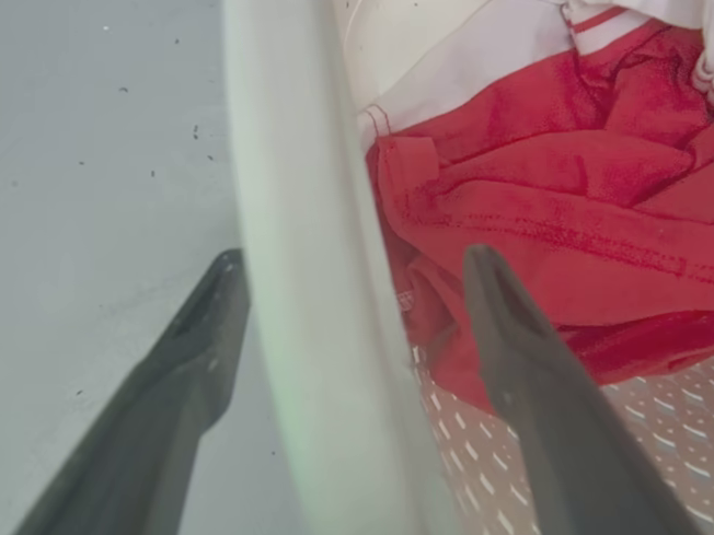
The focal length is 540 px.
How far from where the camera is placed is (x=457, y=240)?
207mm

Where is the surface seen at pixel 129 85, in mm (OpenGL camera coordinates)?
(-100, 80, -234)

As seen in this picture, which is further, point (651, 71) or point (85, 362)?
point (85, 362)

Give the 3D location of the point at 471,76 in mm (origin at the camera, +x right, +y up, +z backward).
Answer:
(49, 82, -222)

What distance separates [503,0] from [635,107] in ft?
0.232

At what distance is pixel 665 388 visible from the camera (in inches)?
9.13

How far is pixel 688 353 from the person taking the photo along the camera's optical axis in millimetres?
201

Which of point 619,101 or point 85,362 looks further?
point 85,362

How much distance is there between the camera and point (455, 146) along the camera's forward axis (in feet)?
0.729

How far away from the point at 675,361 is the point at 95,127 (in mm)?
263

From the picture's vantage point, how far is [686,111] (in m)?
0.200

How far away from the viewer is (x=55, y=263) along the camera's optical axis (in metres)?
0.249

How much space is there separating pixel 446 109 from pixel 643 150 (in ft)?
0.260

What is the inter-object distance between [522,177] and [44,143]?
0.208m

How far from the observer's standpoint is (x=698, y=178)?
192mm

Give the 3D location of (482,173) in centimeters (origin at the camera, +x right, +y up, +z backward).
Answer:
(5.0, 3.8, -21.3)

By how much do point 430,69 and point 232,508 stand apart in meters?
0.224

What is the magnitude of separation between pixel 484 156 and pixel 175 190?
0.452ft

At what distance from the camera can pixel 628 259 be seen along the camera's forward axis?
0.190 meters

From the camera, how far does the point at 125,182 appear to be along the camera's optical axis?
0.243 metres
